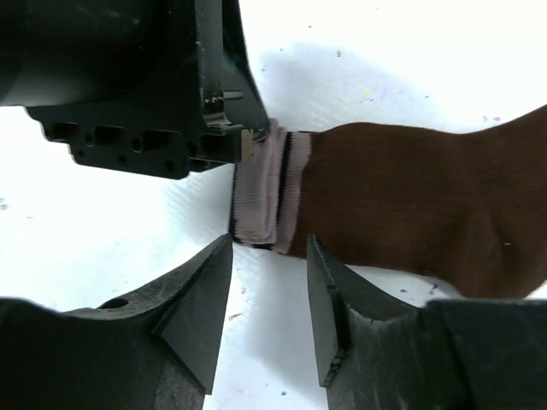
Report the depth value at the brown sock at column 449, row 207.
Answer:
17.7 centimeters
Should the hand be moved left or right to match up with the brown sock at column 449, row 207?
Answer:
Right
